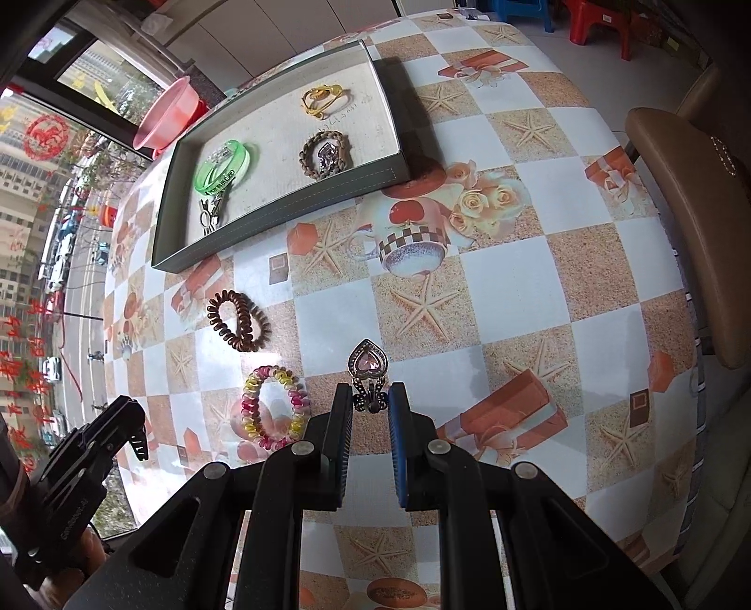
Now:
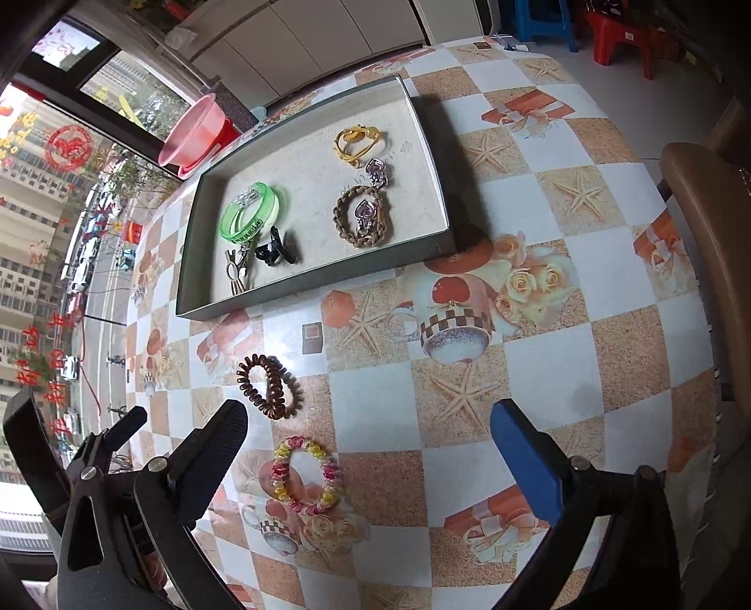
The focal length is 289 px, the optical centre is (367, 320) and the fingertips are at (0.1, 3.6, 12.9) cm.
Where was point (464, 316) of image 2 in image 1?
[420, 232]
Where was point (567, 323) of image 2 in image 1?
[521, 235]
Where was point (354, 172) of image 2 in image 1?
[319, 123]
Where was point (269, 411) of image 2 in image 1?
[238, 344]
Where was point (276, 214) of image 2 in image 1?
[247, 165]
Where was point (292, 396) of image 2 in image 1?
[260, 329]
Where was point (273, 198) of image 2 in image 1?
[244, 152]
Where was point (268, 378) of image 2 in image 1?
[237, 314]
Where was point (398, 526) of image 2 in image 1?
[370, 454]
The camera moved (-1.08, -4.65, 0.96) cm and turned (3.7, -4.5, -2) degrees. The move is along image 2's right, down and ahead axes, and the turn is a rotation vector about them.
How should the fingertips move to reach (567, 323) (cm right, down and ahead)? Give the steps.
Match in image 1: (521, 235)
Lens distortion: too large to triangulate
Estimated depth ≈ 16.2 cm
Right of the camera ≈ 13.5 cm
Down from the camera ≈ 0.2 cm
Offset = (right, down, depth) - fingertips = (13.5, 0.2, 16.2) - (0.1, 3.6, 12.9) = (13.4, -3.4, 3.3) cm
If I closed now, would that point be between the fingertips? no
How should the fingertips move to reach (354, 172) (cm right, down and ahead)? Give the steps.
Match in image 1: (319, 123)
Lens distortion: too large to triangulate
Estimated depth ≈ 24.8 cm
Right of the camera ≈ -1.2 cm
Down from the camera ≈ -14.0 cm
Offset = (right, down, depth) - fingertips = (-1.2, -14.0, 24.8) - (0.1, 3.6, 12.9) = (-1.3, -17.6, 11.9) cm
If I closed now, would that point be between the fingertips? no
